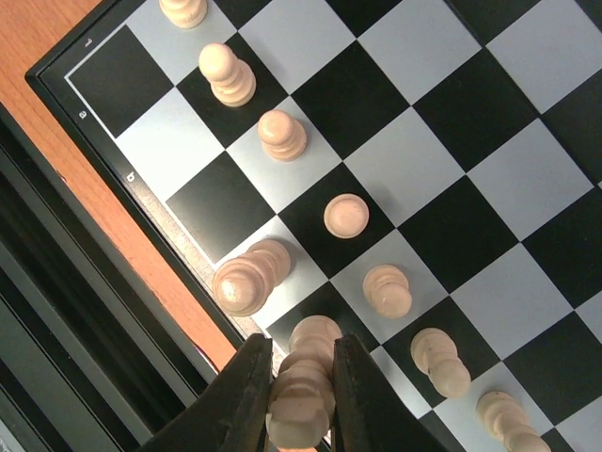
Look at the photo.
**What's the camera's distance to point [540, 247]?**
Around 132 millimeters

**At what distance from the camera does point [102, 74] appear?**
Around 143 millimeters

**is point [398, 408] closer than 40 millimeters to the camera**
No

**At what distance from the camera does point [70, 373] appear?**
Around 174 millimeters

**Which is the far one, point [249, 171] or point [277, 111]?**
Point [249, 171]

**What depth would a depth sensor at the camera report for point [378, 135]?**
Around 135 millimeters

